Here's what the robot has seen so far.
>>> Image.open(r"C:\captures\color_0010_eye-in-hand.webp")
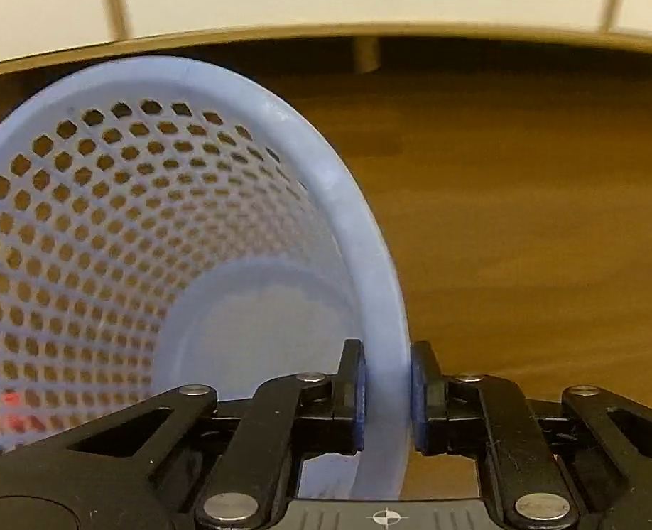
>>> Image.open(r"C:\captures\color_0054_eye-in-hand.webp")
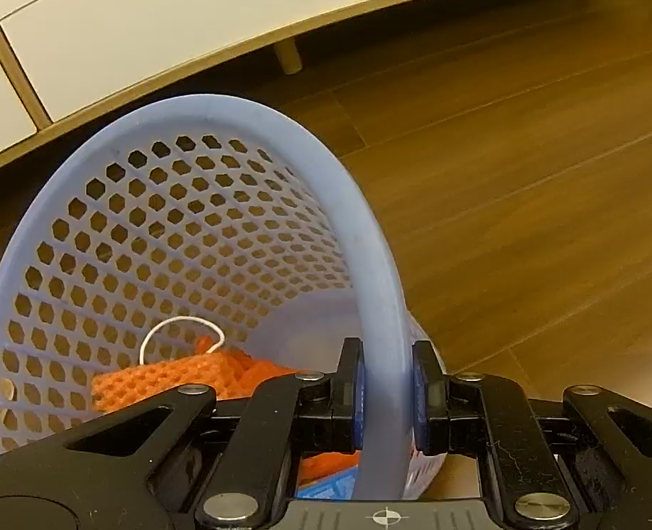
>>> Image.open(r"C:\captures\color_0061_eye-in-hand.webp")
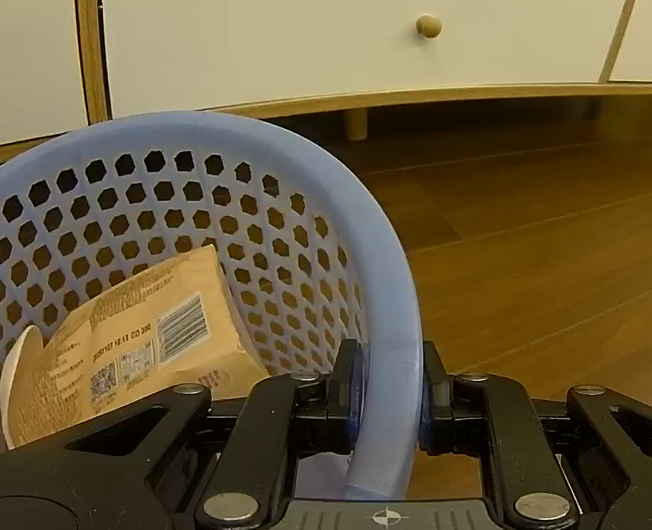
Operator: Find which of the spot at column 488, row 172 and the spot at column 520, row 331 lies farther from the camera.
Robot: The spot at column 488, row 172 is the more distant one.
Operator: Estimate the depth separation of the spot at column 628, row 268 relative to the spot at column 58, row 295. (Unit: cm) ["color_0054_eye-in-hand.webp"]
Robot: 17.5 cm more distance.
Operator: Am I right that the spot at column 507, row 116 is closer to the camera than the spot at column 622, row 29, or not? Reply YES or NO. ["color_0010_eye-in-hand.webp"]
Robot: NO
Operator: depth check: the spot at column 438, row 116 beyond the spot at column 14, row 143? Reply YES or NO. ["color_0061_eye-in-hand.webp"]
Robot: YES
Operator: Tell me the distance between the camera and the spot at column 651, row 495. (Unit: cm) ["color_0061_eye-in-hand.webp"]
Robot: 5.4 cm.
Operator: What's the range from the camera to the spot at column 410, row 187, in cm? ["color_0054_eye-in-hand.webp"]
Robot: Maybe 52.7 cm.
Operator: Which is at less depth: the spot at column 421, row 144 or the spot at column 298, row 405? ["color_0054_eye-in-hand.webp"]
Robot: That's the spot at column 298, row 405.
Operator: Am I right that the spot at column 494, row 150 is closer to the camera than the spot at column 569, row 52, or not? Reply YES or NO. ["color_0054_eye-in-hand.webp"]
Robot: YES
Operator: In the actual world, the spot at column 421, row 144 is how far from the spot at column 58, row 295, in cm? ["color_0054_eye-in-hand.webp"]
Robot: It's about 43.0 cm.
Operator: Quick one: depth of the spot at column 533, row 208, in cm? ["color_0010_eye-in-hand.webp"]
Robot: Its depth is about 55.8 cm.
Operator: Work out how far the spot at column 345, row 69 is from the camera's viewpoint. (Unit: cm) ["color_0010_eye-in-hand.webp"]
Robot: Estimated at 79.0 cm.
